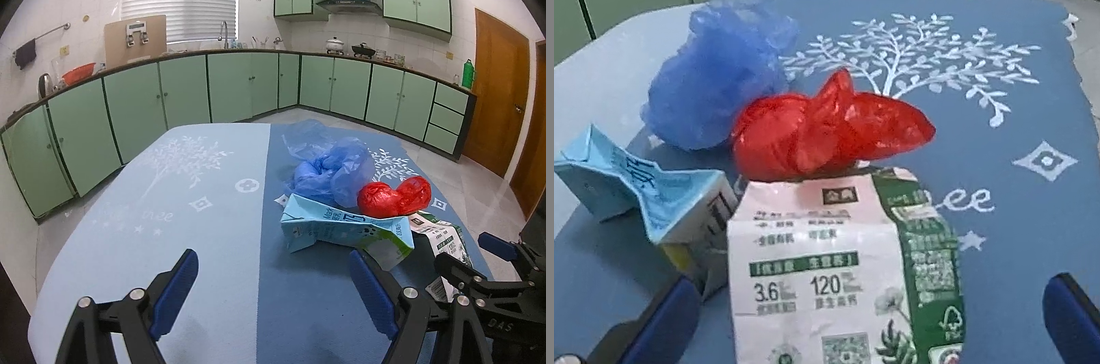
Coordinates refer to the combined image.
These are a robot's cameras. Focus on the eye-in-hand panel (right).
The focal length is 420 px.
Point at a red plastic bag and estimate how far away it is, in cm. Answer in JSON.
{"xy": [829, 134], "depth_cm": 16.4}
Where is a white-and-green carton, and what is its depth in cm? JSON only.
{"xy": [843, 332], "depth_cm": 11.3}
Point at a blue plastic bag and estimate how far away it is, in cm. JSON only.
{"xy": [719, 71], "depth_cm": 19.2}
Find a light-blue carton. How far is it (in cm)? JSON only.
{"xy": [644, 195], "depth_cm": 14.4}
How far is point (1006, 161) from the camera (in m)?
0.208
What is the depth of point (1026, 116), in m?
0.239
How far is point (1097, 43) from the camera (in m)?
1.469
